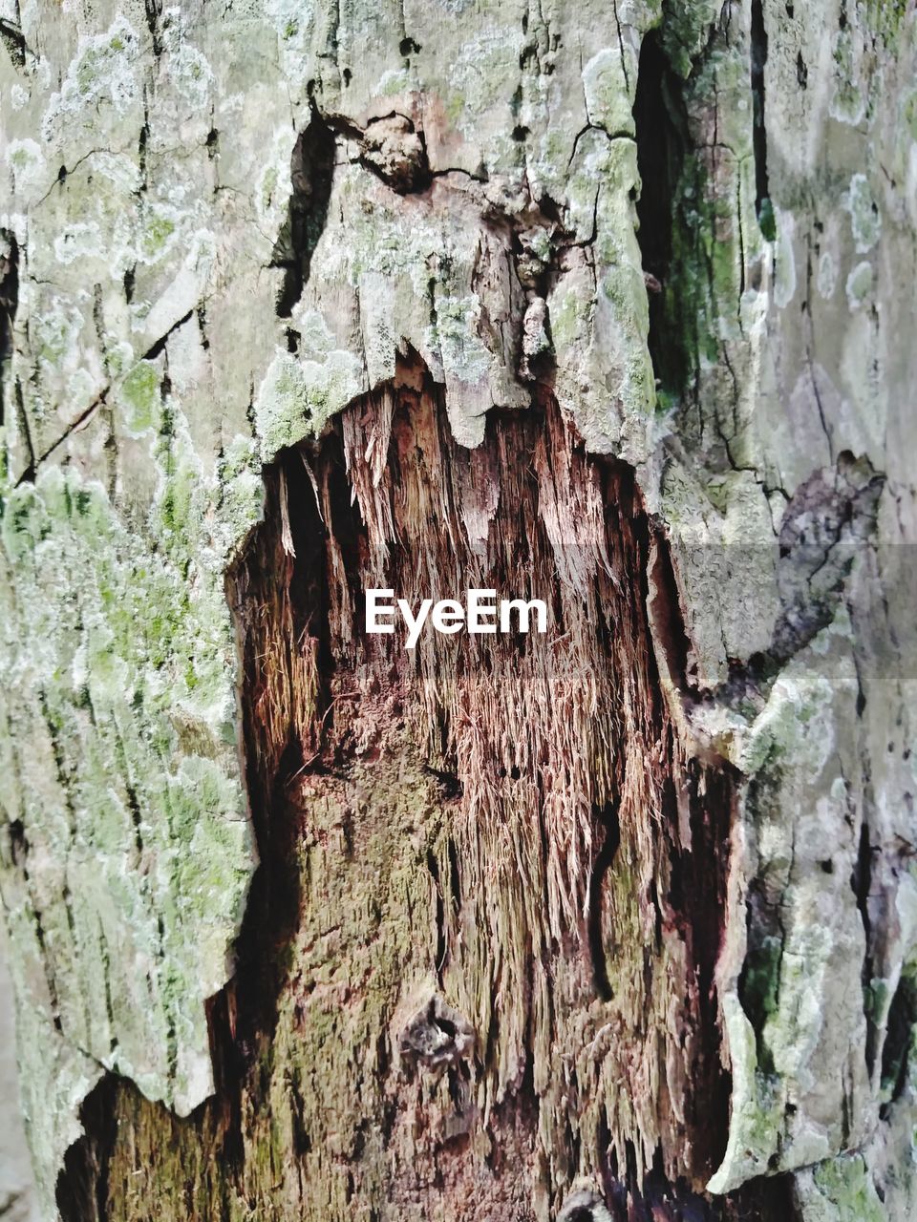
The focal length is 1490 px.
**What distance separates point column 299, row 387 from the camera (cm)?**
45.2 cm.

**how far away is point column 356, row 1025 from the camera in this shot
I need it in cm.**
48.3 cm.

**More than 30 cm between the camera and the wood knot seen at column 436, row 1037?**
Yes.

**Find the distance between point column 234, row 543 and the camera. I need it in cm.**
46.1 cm.

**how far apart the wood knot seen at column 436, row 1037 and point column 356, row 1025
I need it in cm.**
2.6 cm.

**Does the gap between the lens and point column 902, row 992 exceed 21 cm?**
Yes.

